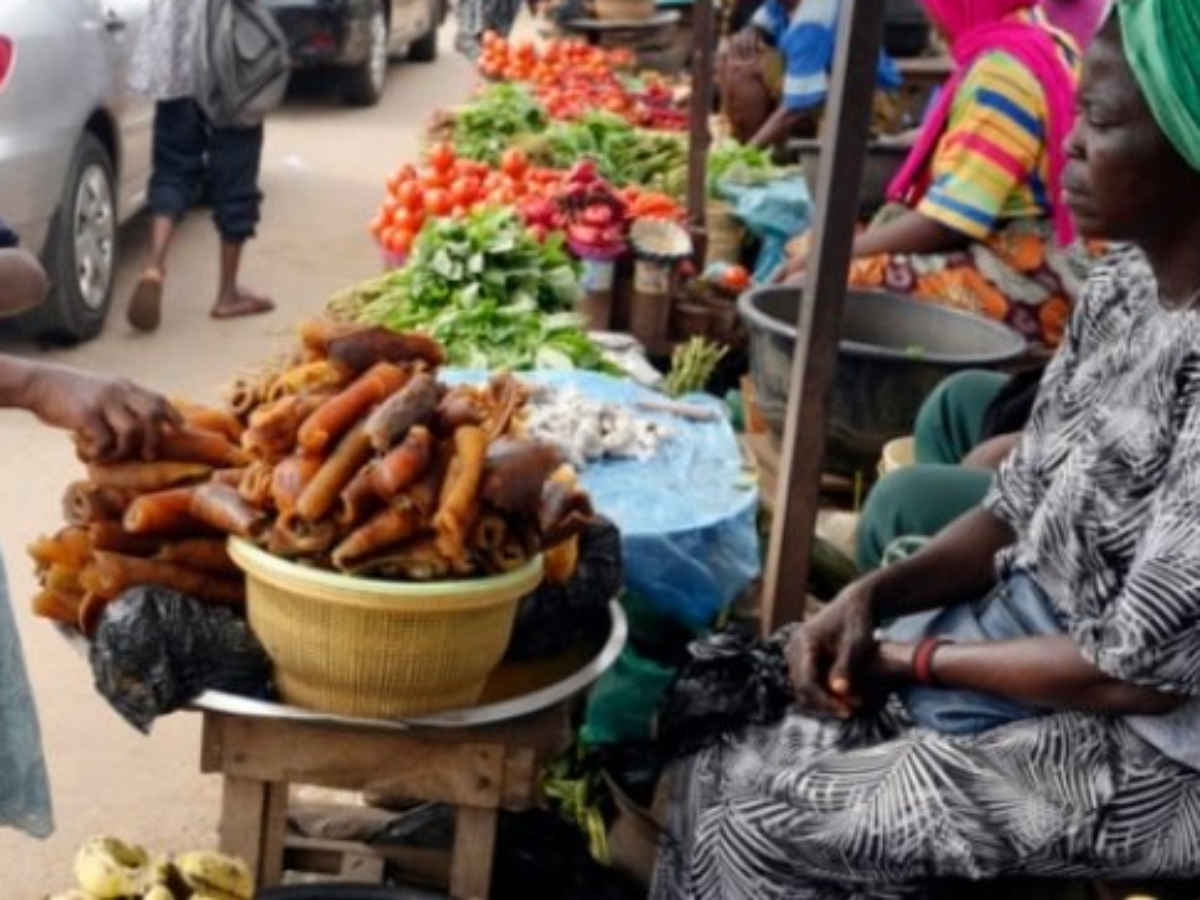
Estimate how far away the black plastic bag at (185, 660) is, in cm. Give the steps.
Edge pixels: (88, 665), (271, 665)
Actual size ≈ 26.8 cm
Apparent size = 271 - 88 = 183 px
Focal length ≈ 1580 px
Distance from the camera = focal length × actual size / apparent size = 1580 × 26.8 / 183 = 231.4 cm
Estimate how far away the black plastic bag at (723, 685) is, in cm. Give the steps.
Edge pixels: (656, 718), (787, 666)
Actual size ≈ 22.3 cm
Apparent size = √((787 - 656)² + (718 - 666)²) = 141 px
Distance from the camera = focal length × actual size / apparent size = 1580 × 22.3 / 141 = 249.9 cm
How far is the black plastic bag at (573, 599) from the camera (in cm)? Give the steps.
Edge pixels: (619, 529), (507, 662)
Actual size ≈ 27.3 cm
Apparent size = √((619 - 507)² + (662 - 529)²) = 174 px
Distance from the camera = focal length × actual size / apparent size = 1580 × 27.3 / 174 = 247.9 cm
